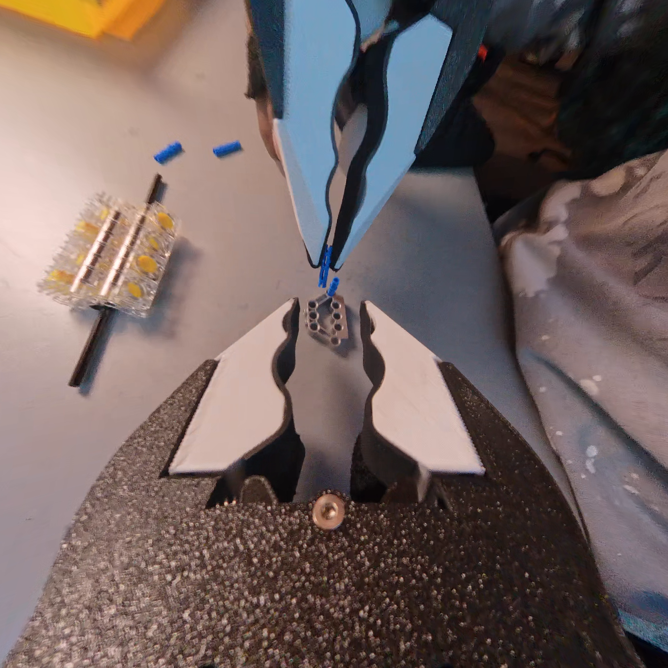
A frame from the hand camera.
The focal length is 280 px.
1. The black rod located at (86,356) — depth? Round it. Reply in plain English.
Looking through the camera, the black rod located at (86,356) is about 14 cm away.
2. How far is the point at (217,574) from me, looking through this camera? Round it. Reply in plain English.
The point at (217,574) has a depth from the camera of 4 cm.
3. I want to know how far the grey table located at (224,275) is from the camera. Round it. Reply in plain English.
Relative to the camera, the grey table located at (224,275) sits at a depth of 19 cm.
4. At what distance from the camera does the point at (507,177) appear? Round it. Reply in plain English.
The camera sees the point at (507,177) at a depth of 38 cm.
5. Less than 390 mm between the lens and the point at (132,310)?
yes
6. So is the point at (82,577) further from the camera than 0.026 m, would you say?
yes
